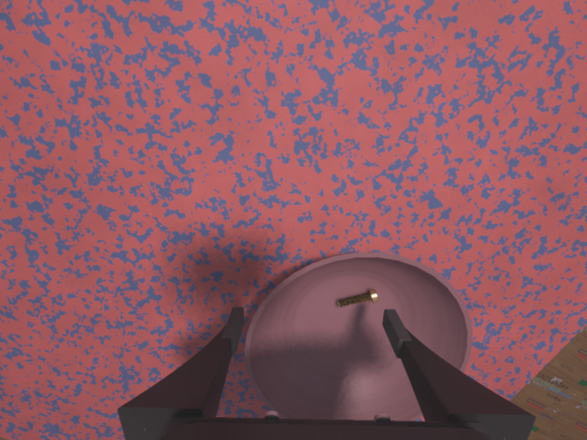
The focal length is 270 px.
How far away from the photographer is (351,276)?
0.183 m

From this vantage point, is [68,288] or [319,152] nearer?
[319,152]

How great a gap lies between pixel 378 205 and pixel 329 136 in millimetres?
54

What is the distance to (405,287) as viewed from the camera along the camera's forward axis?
179 millimetres

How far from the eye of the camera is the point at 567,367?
1.270 metres

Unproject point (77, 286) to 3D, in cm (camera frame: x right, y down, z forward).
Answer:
(-14.8, 4.6, 18.6)

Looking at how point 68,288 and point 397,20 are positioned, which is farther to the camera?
point 68,288

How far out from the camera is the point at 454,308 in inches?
6.34

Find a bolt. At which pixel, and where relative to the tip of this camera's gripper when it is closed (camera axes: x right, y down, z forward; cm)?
(359, 298), offset (3.3, -0.2, 2.8)

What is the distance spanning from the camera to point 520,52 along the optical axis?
149 mm

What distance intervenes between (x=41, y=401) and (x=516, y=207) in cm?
37.9

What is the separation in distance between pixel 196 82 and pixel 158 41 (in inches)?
1.05

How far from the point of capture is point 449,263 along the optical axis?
0.611ft

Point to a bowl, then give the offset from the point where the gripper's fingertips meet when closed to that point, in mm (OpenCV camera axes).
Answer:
[350,342], offset (31, 36, 47)

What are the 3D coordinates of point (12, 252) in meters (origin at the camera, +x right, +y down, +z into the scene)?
(-0.184, 0.021, 0.178)

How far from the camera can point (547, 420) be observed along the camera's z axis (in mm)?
1369

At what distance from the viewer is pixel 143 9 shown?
0.458 ft

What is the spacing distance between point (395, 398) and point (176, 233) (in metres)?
0.190

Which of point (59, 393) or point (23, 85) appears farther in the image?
point (59, 393)
